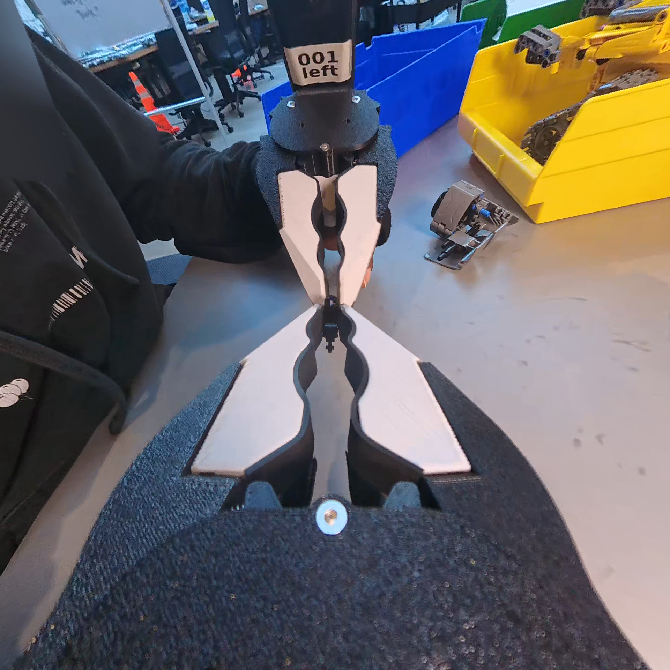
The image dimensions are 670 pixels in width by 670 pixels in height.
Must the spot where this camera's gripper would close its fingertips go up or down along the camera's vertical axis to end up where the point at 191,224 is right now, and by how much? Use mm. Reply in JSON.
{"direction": "up", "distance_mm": 120}

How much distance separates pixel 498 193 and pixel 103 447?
1.507 ft

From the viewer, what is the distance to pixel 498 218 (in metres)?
0.26

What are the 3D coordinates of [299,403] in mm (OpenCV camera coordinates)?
(-10, 19, 79)

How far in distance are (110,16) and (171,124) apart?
1.49 m

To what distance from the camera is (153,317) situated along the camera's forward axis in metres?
0.28

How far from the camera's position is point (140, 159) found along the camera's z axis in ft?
1.03

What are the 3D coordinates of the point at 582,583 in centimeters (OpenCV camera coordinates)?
(4.1, 4.1, 4.7)

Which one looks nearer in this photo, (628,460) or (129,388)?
(628,460)

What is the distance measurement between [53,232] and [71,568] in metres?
0.23

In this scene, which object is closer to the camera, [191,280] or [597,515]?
[597,515]

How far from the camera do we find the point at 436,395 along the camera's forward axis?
83mm

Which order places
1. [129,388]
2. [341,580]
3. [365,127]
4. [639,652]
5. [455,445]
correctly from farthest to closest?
[129,388] → [365,127] → [639,652] → [455,445] → [341,580]

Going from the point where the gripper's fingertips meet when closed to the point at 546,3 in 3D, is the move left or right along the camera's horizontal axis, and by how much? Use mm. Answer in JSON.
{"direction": "right", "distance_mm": 323}

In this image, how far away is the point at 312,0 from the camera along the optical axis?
0.14m

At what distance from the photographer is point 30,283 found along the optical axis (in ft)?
0.61

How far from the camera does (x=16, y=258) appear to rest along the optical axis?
18.2 centimetres

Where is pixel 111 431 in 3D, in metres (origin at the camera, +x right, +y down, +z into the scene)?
(-0.184, 0.079, 0.232)

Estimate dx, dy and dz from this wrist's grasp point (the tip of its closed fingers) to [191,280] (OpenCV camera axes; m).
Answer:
(-0.178, -0.053, 0.196)

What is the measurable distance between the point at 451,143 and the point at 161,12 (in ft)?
9.20

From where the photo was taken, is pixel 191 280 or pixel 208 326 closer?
pixel 208 326

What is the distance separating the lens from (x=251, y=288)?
0.31 m

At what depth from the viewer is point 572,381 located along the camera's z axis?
181 millimetres

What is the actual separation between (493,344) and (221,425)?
0.20m

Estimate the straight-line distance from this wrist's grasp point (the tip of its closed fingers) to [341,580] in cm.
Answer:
12.1

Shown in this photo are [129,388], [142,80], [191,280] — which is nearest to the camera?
[129,388]

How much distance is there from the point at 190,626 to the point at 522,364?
0.712 feet
